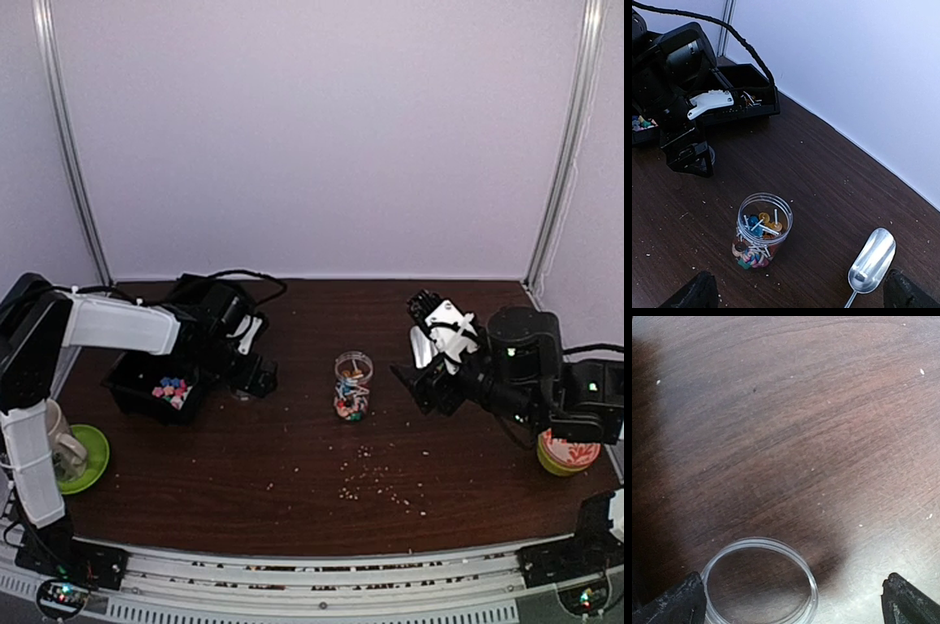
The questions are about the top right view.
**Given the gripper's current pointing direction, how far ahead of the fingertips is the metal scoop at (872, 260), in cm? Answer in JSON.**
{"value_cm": 17.5}

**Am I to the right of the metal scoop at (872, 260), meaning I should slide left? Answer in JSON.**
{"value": false}

